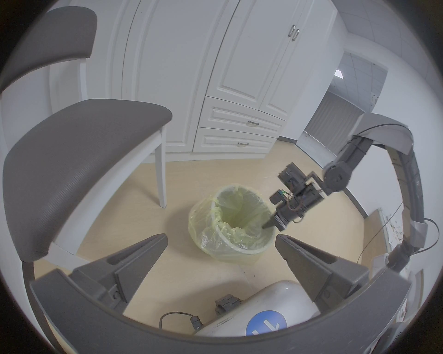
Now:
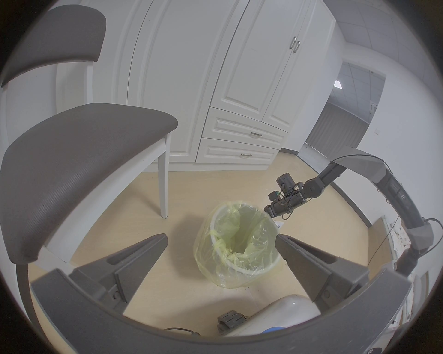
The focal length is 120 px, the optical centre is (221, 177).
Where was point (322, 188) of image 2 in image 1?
moved
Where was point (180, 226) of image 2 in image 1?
[179, 215]
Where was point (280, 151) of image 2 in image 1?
[278, 140]
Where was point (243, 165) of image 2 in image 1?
[240, 154]
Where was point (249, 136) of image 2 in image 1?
[246, 125]
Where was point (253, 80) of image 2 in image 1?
[250, 68]
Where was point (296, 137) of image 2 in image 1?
[294, 125]
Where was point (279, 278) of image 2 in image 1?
[275, 264]
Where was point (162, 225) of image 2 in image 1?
[161, 214]
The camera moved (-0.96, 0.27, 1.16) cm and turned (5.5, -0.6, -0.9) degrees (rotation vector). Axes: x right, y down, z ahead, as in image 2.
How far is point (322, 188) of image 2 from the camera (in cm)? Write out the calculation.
In image 1: it moved, so can't triangulate
Depth by eye ≈ 27.7 cm
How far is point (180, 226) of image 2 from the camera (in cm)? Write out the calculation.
In image 1: (179, 215)
Lens distortion: small
Without the rotation = (179, 215) rotated by (-5.5, 0.6, 0.9) degrees = (178, 227)
Shift in x = 178 − 180 = -2 px, too small to triangulate
Depth by eye ≈ 50.5 cm
